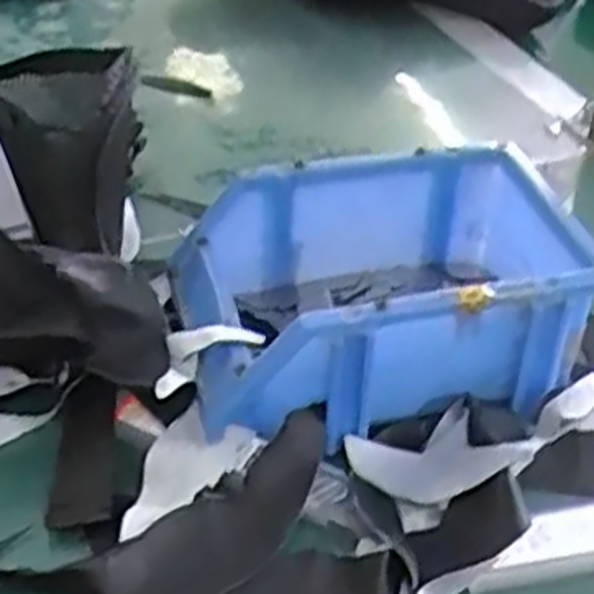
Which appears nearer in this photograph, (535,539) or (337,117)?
(535,539)

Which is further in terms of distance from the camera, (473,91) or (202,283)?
(473,91)

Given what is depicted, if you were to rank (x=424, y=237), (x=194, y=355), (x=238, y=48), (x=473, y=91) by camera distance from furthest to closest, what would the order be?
(x=238, y=48) > (x=473, y=91) > (x=424, y=237) > (x=194, y=355)

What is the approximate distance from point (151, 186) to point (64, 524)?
274mm

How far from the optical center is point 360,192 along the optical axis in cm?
48.4

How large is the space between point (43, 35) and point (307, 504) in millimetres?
548

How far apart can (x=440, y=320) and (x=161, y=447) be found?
0.129 meters

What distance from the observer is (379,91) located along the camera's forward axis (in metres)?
0.997

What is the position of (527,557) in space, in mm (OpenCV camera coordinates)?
(89, 100, 372)

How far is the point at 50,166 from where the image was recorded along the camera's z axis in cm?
70.3

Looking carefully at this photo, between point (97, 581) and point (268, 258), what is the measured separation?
191 mm

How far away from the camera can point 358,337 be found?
0.382 m

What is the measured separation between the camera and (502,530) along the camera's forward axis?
367 millimetres

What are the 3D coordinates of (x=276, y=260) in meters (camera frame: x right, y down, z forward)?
(-0.011, -0.019, 0.496)

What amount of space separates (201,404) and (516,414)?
0.463ft

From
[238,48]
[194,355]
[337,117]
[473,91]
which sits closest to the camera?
[194,355]

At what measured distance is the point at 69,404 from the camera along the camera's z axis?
1.414ft

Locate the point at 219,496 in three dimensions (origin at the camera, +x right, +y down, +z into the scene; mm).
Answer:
(-32, 81, 393)

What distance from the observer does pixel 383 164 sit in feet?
1.563

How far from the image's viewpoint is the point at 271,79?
0.931 metres

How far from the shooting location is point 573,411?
1.388ft

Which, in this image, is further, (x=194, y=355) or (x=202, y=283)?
(x=202, y=283)

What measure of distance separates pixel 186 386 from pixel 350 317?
3.11 inches
